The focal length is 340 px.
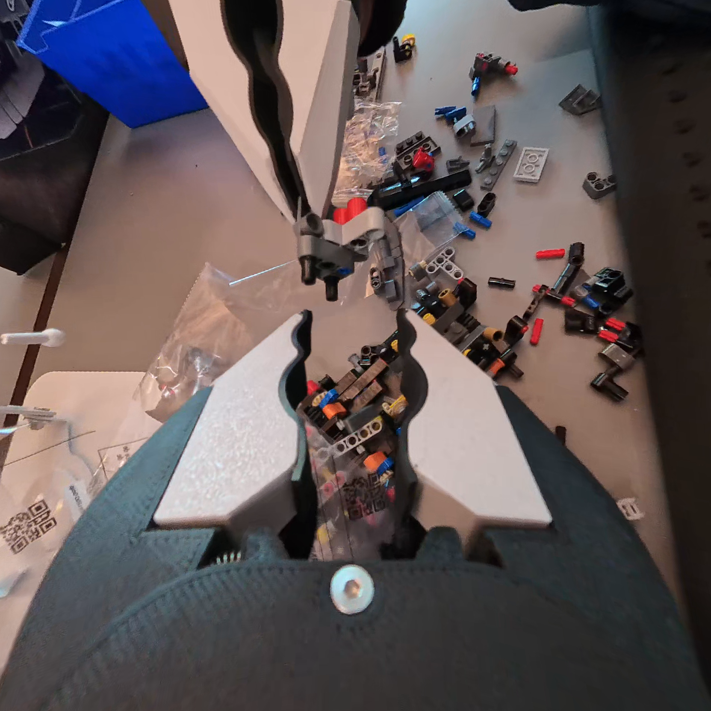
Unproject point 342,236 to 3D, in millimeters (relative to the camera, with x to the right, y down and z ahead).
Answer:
(-5, -43, 123)

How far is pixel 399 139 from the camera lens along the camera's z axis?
0.276m

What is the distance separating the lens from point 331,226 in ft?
0.396

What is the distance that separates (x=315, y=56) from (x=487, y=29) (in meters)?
0.268

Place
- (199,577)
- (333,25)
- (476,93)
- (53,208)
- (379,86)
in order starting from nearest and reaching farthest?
(199,577)
(333,25)
(476,93)
(379,86)
(53,208)

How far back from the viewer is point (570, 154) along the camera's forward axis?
0.746 ft

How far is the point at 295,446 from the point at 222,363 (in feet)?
0.689

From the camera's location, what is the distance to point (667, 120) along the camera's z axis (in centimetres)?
19.1

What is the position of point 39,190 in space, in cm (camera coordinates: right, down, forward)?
(-32.9, -17.3, 35.6)

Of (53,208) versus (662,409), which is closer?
(662,409)

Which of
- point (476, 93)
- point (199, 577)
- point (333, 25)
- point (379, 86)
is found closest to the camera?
point (199, 577)

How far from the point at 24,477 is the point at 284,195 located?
1.165ft

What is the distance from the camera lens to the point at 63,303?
0.355 metres

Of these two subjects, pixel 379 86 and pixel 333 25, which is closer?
pixel 333 25

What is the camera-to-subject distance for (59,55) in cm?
30.8

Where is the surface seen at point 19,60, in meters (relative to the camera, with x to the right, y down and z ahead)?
(-0.334, -0.293, 0.337)

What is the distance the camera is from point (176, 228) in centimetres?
33.1

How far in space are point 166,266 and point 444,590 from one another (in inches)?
13.85

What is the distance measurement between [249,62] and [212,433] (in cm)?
11.9

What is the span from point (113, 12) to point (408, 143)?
0.257 metres

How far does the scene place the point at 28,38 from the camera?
0.309 metres

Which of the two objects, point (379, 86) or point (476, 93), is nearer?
point (476, 93)

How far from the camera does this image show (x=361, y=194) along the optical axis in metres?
0.265
